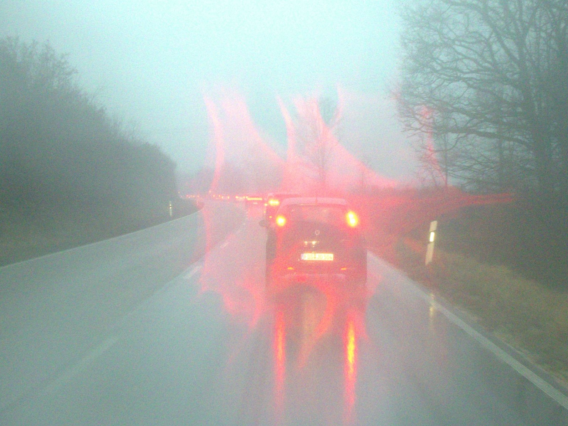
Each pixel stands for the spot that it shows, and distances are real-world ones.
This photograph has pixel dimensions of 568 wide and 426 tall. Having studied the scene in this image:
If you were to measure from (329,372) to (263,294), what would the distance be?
159 centimetres

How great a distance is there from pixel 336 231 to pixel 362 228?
1.62 ft

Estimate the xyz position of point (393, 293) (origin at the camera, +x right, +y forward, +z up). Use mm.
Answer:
(1693, 18864, -1245)

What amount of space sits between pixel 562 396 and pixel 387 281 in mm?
9249

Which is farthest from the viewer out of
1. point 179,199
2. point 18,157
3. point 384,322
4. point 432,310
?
point 179,199

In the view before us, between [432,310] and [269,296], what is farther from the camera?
[432,310]

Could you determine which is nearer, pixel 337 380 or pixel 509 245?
pixel 337 380

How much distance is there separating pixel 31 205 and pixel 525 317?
33267 mm

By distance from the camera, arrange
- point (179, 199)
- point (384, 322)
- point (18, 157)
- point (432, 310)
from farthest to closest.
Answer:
1. point (179, 199)
2. point (18, 157)
3. point (432, 310)
4. point (384, 322)

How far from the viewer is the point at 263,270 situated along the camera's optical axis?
1876 cm

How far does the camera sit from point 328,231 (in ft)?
62.0

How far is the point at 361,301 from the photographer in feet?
61.6

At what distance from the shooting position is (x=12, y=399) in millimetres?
9162

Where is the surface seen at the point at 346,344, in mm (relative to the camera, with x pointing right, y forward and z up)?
(968, 18937, -2020)

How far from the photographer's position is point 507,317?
15.1m

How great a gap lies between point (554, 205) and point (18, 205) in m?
20.1

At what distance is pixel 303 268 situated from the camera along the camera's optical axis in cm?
1896

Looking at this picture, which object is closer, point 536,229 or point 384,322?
point 384,322

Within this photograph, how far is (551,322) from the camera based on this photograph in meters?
14.5

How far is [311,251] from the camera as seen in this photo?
62.1ft

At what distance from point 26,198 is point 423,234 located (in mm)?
24767

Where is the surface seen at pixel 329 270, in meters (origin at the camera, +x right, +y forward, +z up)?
(0.70, 18.89, -0.88)

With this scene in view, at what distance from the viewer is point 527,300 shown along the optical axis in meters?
17.8
